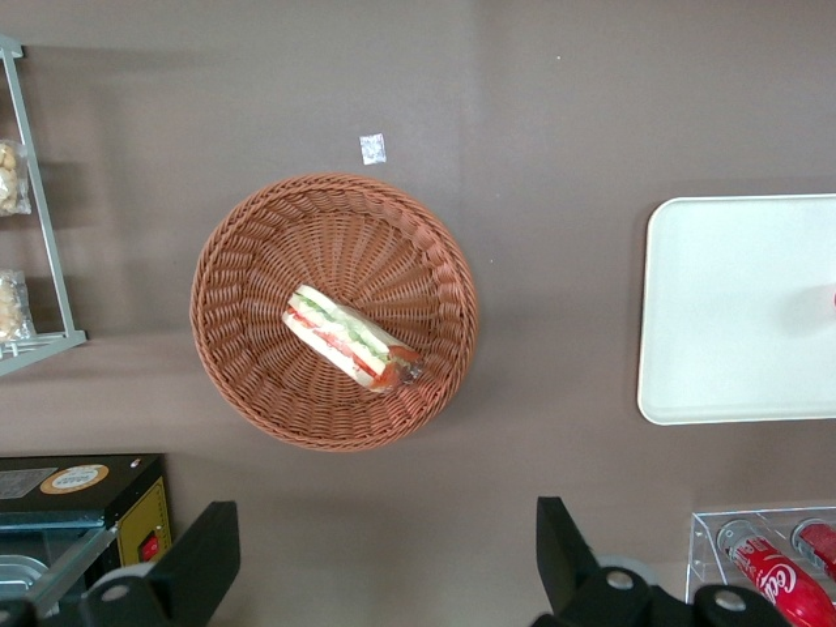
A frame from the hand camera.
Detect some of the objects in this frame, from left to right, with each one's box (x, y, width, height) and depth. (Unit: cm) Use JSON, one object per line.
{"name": "gray metal rack", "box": [0, 34, 86, 341], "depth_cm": 48.1}
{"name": "clear snack bag", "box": [0, 269, 34, 75], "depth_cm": 47.7}
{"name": "small white sticker", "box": [40, 464, 68, 30], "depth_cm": 54.6}
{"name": "brown wicker basket", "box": [191, 174, 287, 277], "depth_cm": 54.7}
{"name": "wrapped sandwich", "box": [282, 285, 140, 107], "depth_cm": 48.1}
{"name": "small white sticker", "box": [359, 133, 28, 32], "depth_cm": 53.8}
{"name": "white tray", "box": [637, 195, 199, 230], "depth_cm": 57.9}
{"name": "clear plastic container", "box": [686, 506, 150, 96], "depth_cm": 63.8}
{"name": "red soda bottle", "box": [717, 520, 119, 107], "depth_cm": 53.0}

